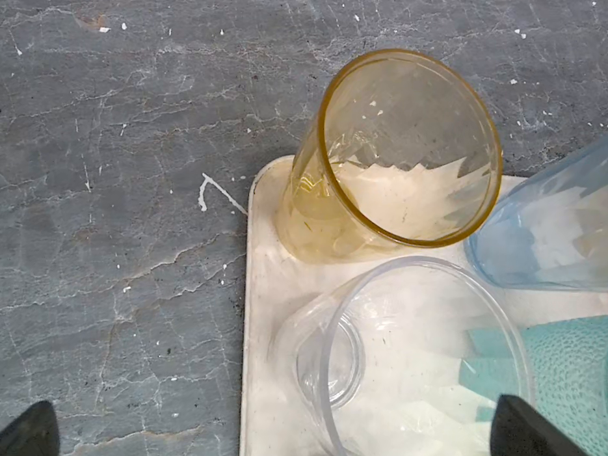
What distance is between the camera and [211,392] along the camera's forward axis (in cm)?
27.7

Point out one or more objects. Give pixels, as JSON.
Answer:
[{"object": "clear glass", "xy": [411, 392]}]

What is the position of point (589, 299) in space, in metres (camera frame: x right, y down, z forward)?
(0.223, 0.050, 0.366)

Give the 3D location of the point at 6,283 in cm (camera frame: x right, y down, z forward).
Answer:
(-17.9, 3.1, 25.6)

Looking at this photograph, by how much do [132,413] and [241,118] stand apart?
0.193m

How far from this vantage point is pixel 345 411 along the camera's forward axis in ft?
0.941

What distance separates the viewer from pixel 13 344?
0.252m

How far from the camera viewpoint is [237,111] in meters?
0.317

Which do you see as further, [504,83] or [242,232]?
[504,83]

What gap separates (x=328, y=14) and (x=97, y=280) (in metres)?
0.264

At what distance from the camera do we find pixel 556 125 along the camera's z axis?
39.8 cm

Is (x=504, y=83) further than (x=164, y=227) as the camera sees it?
Yes

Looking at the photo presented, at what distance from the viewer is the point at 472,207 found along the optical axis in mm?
191

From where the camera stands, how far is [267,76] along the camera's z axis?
0.330 m

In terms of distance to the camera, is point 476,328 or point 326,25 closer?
point 476,328

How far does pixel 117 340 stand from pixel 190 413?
6.1cm

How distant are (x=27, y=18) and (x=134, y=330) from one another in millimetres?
219

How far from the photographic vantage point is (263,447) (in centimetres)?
27.7
